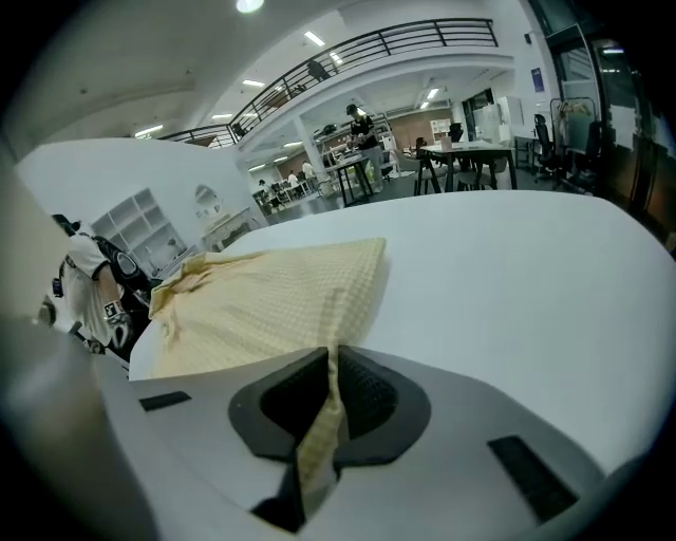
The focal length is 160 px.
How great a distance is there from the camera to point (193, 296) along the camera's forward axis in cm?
25.1

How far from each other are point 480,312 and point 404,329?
0.057m

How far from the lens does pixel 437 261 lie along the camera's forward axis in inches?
5.67

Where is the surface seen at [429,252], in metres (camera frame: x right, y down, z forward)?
(0.104, -0.017, 0.160)

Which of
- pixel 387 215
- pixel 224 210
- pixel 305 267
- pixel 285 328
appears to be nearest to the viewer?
pixel 285 328

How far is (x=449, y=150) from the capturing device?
33.46 inches

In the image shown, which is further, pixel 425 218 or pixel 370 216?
pixel 370 216

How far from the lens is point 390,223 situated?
0.802ft

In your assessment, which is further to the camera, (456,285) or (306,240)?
(306,240)

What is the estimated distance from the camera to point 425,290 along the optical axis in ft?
0.409

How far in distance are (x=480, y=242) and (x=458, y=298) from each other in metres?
0.089

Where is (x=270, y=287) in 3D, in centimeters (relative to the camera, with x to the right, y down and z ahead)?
(-8.2, 2.7, 19.5)

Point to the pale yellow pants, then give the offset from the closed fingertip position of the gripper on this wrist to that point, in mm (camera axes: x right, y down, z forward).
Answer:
[265, 308], offset (-71, -7, 63)

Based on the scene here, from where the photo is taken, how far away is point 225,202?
2.743 meters

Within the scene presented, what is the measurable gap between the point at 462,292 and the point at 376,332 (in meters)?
0.076

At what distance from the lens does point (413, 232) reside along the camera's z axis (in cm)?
20.1

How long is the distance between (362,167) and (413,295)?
3.184m

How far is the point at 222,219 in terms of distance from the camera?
2639mm
